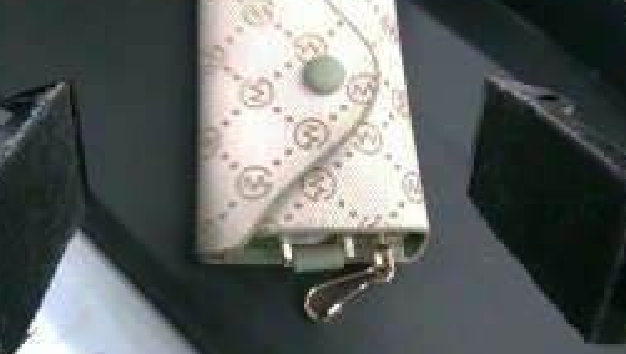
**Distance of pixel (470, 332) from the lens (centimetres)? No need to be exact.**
Approximately 16 centimeters

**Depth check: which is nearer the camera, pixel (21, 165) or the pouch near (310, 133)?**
Pixel (21, 165)

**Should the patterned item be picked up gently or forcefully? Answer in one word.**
Gently

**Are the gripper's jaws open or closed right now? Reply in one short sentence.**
The gripper is open.

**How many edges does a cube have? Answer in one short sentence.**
A cube has twelve edges.

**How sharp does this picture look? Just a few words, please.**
Slightly soft and low resolution

